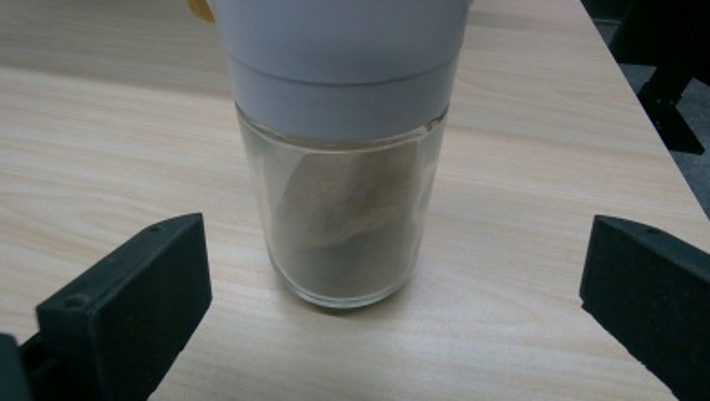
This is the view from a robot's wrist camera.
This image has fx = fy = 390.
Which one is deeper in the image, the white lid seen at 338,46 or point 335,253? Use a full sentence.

Of point 335,253 and the white lid seen at 338,46, the more distant from the viewpoint is point 335,253.

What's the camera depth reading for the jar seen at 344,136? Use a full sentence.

Looking through the camera, the jar seen at 344,136 is about 90 millimetres away.

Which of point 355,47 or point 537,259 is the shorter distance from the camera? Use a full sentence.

Between point 355,47 and point 537,259, the one closer to the camera is point 355,47.

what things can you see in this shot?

there's a clear jar with a pale lid and some brownish stuff inside, a light wood-grain table, two dark gripper fingers and a dark object past the table edge.

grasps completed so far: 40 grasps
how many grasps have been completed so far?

40 grasps have been completed so far.

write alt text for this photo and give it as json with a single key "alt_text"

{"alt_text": "a clear jar with a pale lid standing on a light wood-grain table between two dark gripper fingers"}

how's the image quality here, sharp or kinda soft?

it's a bit soft and grainy, with dull, dim lighting.

